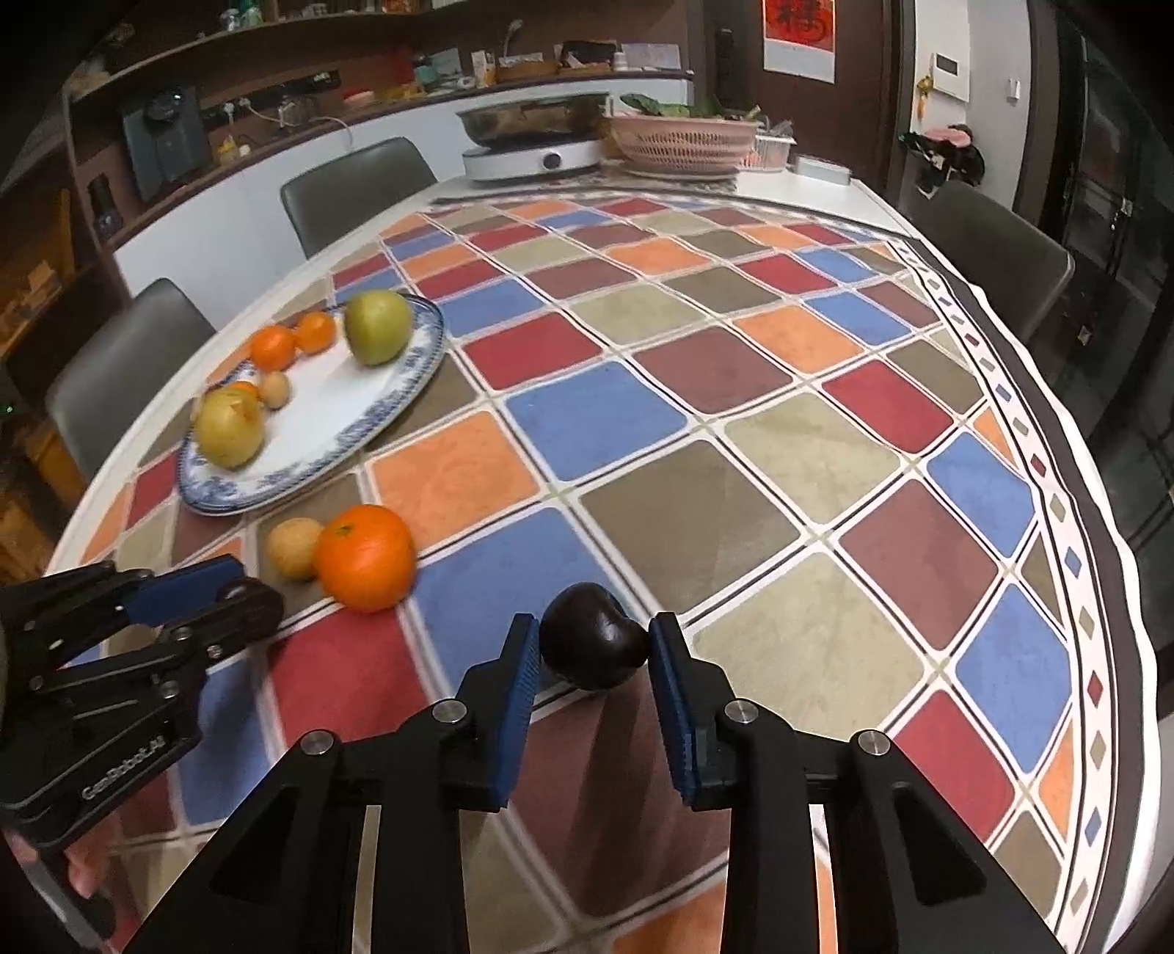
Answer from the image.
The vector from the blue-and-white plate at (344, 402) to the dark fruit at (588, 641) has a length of 22 cm.
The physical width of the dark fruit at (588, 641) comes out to 3 cm.
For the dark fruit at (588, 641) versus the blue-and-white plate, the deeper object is the blue-and-white plate.
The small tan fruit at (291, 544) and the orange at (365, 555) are 5 cm apart.
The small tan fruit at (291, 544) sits 15 cm from the camera.
